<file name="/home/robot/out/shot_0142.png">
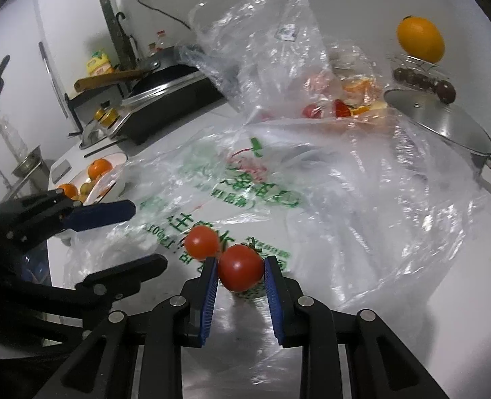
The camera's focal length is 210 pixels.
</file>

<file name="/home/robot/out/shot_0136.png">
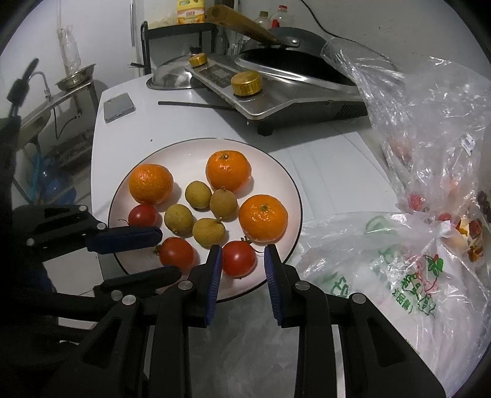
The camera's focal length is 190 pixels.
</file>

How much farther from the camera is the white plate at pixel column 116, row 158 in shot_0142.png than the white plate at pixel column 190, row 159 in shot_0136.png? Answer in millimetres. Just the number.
85
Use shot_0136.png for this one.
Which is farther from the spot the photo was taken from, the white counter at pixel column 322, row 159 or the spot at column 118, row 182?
white counter at pixel column 322, row 159
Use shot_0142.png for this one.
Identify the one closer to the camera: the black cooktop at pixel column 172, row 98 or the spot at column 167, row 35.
black cooktop at pixel column 172, row 98
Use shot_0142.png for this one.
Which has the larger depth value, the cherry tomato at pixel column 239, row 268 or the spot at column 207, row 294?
cherry tomato at pixel column 239, row 268
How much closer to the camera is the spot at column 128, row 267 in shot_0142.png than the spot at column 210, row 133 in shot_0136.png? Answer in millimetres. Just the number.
175
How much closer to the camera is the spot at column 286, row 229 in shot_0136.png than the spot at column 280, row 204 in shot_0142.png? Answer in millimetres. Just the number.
35
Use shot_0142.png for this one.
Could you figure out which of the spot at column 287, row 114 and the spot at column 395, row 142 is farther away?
spot at column 287, row 114
